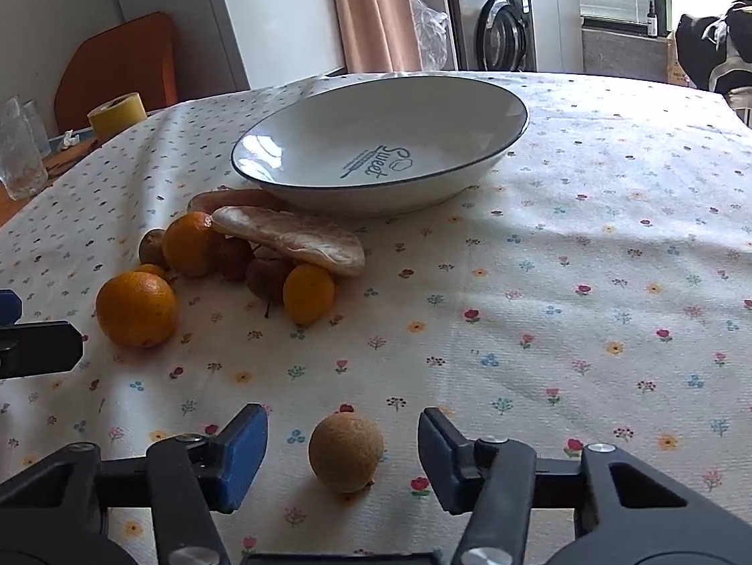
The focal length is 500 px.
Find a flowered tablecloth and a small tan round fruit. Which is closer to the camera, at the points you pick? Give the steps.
Flowered tablecloth: pixel (627, 283), depth ≈ 21.1 cm
Small tan round fruit: pixel (346, 452), depth ≈ 15.7 cm
Compare the depths: 15.7 < 21.1
Closer to the camera: small tan round fruit
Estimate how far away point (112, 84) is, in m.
1.15
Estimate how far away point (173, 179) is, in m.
0.42
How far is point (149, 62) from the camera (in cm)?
107.9
